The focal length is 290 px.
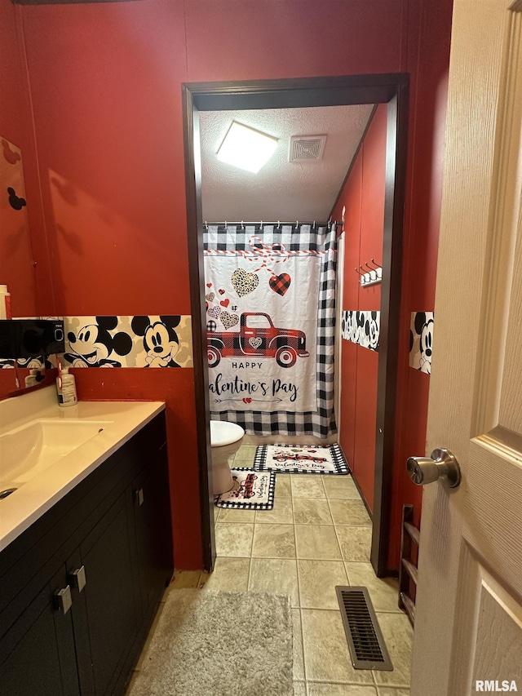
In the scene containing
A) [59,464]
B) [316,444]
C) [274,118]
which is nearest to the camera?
[59,464]

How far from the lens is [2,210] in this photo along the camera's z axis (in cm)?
110

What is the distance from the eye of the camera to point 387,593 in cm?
132

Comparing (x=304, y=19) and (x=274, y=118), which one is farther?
(x=274, y=118)

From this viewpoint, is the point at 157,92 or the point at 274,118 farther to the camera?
the point at 274,118

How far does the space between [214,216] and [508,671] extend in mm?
3018

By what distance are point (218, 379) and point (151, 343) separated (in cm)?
141

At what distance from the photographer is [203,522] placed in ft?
4.52

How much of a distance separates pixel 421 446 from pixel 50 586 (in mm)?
1244

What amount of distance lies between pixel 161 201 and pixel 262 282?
1.38 m

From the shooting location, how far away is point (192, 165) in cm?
119

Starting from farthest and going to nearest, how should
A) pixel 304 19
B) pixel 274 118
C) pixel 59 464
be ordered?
pixel 274 118, pixel 304 19, pixel 59 464

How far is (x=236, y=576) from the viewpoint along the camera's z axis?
4.58 feet

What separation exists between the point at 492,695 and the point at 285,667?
35.3 inches

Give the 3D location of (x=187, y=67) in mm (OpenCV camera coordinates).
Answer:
(-294, -1118, 1160)

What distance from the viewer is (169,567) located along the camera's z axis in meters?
1.35

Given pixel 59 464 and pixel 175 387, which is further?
pixel 175 387

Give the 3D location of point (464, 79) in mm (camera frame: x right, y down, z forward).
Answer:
(358, -472, 512)

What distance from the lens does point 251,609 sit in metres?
1.24

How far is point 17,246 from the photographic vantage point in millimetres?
1160

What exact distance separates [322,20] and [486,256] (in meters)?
1.30

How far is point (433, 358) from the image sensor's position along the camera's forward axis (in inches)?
23.8

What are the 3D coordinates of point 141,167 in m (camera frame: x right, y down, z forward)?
(-0.50, -0.75, 1.22)
